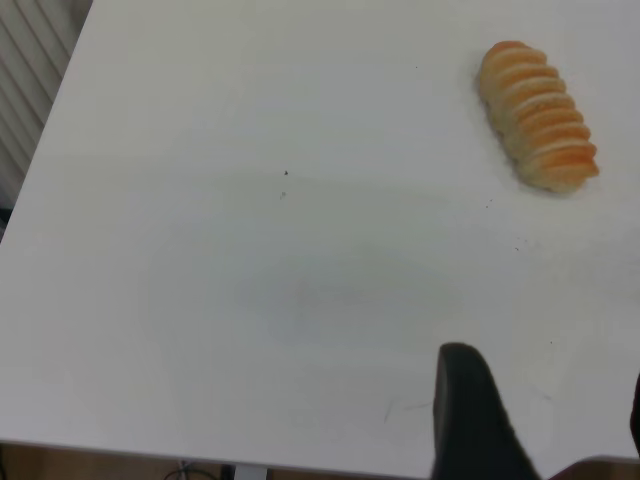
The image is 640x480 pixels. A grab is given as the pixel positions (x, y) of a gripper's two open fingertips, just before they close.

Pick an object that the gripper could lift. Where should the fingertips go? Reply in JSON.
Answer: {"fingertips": [[502, 162], [592, 141]]}

